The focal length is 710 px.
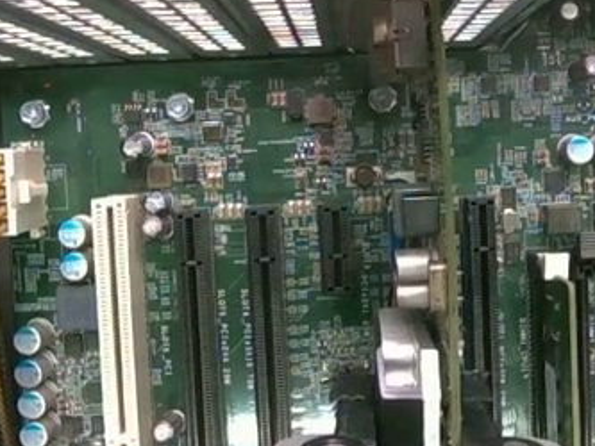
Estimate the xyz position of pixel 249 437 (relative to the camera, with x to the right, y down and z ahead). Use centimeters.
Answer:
(-1.4, 6.3, 21.4)

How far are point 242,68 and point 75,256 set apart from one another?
2.78 inches

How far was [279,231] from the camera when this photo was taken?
0.21m

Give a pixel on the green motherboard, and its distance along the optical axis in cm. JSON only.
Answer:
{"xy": [281, 195], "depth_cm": 20.7}

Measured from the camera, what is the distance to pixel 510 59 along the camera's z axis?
19.8 cm

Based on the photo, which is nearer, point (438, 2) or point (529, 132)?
point (438, 2)

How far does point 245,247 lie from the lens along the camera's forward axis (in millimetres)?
209

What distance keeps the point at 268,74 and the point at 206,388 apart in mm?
93

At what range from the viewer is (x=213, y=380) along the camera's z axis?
0.21 m

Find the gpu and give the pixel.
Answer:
(417, 322)

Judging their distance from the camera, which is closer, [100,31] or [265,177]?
[100,31]

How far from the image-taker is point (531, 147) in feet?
0.66

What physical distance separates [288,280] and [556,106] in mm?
94

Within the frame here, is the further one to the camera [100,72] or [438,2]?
[100,72]

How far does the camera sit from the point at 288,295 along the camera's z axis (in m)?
0.21

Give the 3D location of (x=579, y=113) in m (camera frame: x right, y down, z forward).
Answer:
(0.083, -0.032, 0.198)

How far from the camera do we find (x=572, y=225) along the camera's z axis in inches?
7.78

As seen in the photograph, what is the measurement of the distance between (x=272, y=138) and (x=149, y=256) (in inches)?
1.93

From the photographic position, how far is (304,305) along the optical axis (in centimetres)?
20.9
